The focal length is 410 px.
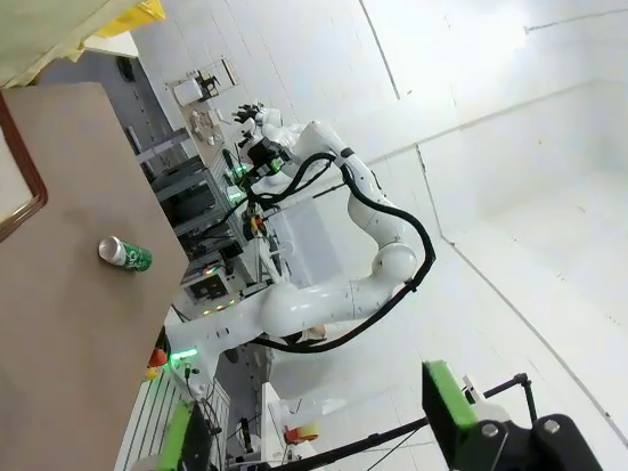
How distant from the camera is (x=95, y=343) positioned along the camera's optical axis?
1.969ft

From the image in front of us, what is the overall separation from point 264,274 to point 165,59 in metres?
2.658

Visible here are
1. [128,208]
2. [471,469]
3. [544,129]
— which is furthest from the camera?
[544,129]

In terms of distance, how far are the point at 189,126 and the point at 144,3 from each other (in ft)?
5.053

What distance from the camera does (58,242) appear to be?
0.601 m

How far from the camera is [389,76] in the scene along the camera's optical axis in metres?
4.098

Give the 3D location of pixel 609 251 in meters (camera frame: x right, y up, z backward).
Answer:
(2.898, -0.123, -3.324)

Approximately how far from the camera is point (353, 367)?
369.3 centimetres

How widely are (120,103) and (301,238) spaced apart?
1.936m

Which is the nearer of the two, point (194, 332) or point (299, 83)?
point (194, 332)

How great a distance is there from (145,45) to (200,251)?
2.547 m

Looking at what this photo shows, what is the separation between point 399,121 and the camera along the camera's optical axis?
429.2 centimetres

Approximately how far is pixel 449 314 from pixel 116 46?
350.8cm

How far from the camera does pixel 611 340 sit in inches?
100.50

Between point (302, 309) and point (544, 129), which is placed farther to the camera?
point (544, 129)

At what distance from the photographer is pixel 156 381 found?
945mm

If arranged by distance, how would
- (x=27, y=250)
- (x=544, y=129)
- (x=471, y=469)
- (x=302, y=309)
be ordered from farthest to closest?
(x=544, y=129)
(x=302, y=309)
(x=27, y=250)
(x=471, y=469)

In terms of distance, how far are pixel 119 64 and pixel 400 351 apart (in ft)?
12.224

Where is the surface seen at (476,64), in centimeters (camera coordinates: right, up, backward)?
(180.3, 189.0, -405.5)

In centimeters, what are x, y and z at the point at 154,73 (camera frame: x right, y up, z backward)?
(-168.1, 174.6, -395.7)

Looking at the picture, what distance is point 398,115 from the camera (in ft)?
13.992

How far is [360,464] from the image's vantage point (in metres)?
2.424

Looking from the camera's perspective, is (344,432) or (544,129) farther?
(544,129)
